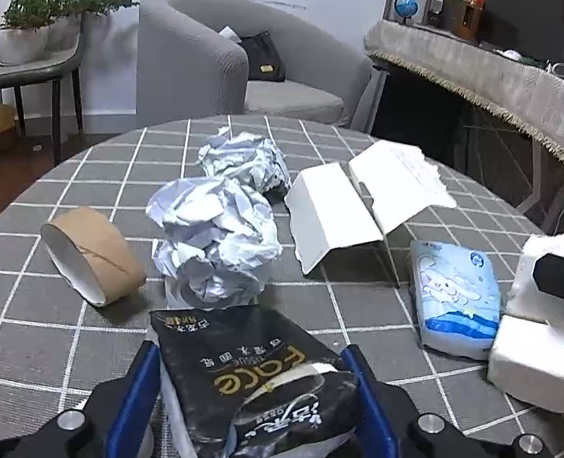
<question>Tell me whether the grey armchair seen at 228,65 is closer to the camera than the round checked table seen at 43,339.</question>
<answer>Nope</answer>
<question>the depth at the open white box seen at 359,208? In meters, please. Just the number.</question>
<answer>0.198</answer>
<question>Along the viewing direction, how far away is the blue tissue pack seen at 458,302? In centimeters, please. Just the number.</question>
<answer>17.2</answer>
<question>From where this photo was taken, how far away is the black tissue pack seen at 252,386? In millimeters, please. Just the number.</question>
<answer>98</answer>
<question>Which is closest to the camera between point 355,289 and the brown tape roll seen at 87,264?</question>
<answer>brown tape roll seen at 87,264</answer>
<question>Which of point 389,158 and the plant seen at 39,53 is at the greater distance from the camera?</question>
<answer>plant seen at 39,53</answer>
